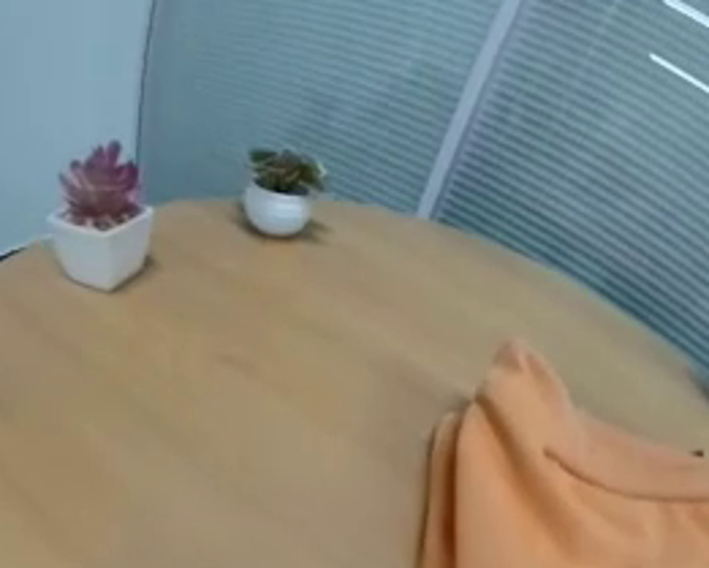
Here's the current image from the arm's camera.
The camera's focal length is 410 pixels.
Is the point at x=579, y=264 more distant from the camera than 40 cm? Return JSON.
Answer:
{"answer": true}
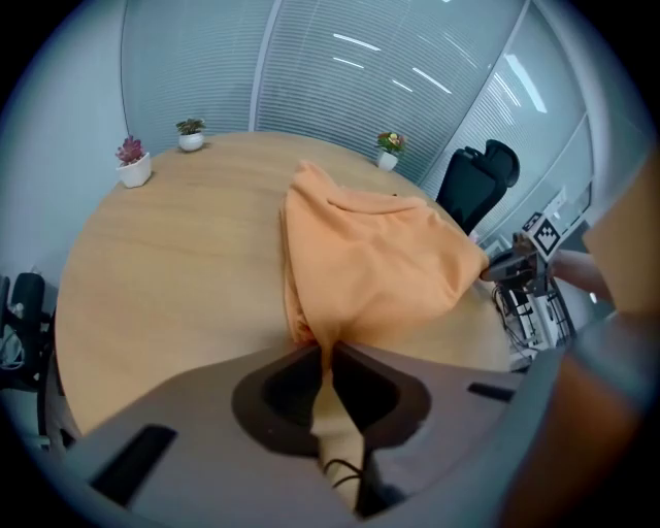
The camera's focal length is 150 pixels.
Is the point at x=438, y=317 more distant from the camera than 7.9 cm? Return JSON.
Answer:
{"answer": true}
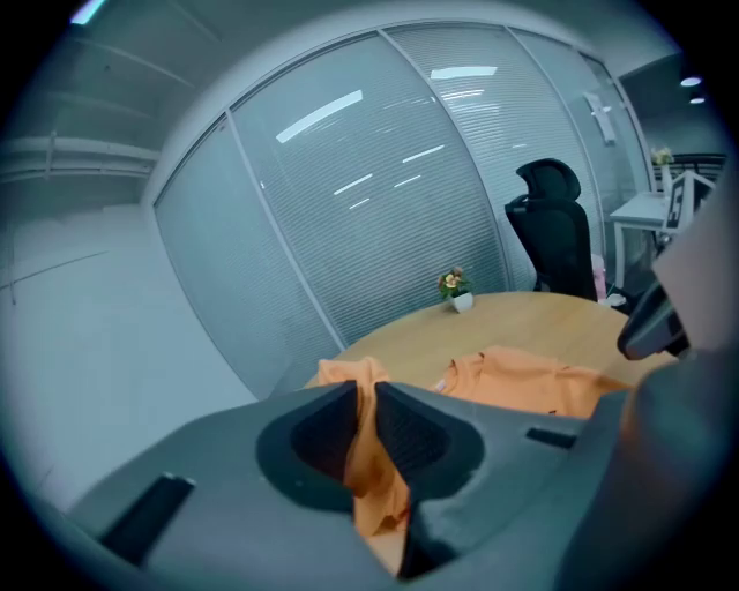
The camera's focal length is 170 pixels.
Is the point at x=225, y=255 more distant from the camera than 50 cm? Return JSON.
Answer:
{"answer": true}
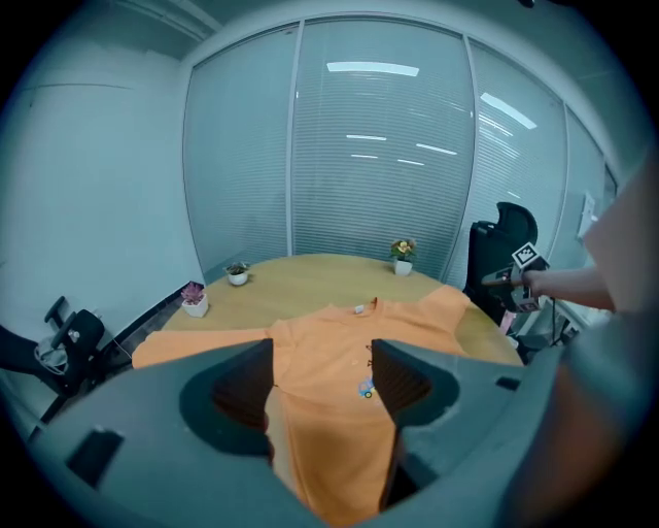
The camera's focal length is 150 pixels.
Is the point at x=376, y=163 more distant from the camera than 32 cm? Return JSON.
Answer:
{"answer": true}
